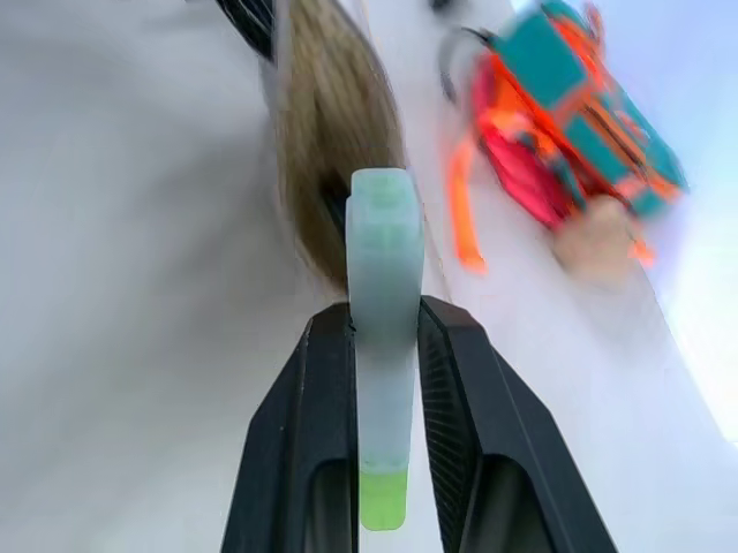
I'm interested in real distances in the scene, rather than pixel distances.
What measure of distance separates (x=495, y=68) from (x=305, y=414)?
532 millimetres

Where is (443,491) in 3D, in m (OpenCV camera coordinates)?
(0.013, 0.035, 0.073)

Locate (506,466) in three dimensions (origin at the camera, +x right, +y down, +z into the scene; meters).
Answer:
(0.018, 0.025, 0.059)

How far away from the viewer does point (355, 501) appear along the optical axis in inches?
2.39

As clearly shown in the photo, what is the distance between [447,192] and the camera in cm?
43.0

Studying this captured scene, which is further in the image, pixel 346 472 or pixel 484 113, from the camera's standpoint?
pixel 484 113

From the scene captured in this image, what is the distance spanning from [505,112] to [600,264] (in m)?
0.190

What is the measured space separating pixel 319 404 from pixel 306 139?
0.357 feet

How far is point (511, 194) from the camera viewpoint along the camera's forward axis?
0.487 metres

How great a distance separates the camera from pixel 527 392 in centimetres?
6.7

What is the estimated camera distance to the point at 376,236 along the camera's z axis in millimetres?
88

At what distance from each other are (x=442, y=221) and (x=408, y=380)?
0.308m

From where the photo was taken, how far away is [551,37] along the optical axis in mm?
464

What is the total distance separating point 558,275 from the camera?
1.530 feet

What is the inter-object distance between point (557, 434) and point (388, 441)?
0.198 feet

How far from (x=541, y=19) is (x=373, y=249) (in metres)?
0.502

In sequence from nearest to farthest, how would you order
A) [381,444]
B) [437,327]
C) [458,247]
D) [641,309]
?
[437,327]
[381,444]
[458,247]
[641,309]

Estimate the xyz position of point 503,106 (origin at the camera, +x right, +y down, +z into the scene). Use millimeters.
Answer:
(148, -182, 489)

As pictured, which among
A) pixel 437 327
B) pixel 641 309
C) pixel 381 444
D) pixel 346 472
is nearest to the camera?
pixel 346 472

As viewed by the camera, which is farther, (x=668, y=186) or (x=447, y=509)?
(x=668, y=186)

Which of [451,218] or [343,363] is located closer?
[343,363]

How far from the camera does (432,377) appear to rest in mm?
83

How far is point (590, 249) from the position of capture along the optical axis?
480 mm
